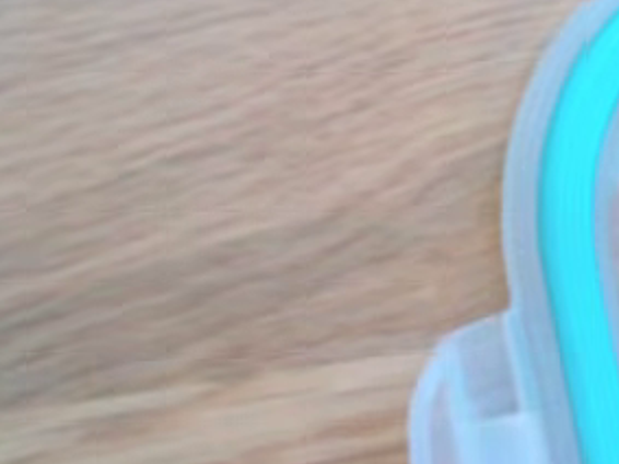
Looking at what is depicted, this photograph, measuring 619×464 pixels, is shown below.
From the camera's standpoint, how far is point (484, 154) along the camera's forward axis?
0.161 metres

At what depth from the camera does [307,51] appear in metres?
0.155

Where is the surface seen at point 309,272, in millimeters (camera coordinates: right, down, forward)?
(0, 5, 154)

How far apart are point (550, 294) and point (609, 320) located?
0.035 feet

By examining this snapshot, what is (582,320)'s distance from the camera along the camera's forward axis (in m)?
0.157

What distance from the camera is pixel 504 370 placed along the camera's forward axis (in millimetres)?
160

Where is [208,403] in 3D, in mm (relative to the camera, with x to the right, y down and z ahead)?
(-11, 19, 151)

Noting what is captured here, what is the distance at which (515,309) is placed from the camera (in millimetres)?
161

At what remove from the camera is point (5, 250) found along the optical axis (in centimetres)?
14.6

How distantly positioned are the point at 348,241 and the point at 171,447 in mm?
31

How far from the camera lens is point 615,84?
0.528ft

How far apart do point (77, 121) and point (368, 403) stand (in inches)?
1.82

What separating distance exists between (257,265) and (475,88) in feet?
0.115

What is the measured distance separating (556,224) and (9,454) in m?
0.067

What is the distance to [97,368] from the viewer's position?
14.7 cm

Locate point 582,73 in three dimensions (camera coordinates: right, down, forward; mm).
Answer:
(34, -20, 160)

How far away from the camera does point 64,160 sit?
0.147 metres

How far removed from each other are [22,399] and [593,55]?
0.257 feet
